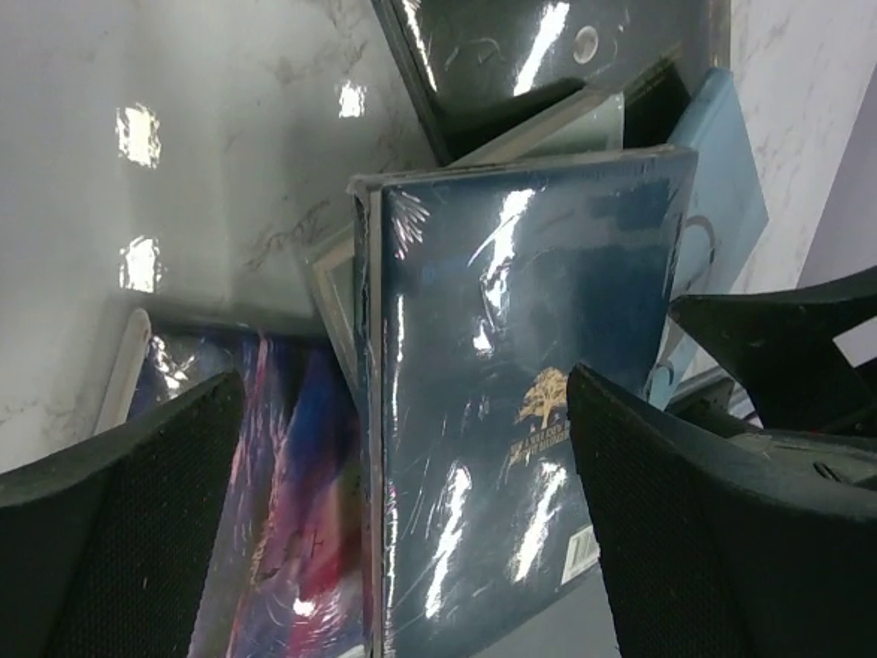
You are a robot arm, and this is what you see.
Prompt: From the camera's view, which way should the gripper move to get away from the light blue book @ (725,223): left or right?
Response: left

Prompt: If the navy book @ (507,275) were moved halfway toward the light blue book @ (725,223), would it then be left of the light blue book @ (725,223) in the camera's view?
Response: yes

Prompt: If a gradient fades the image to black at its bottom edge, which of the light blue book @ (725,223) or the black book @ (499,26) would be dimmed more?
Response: the light blue book

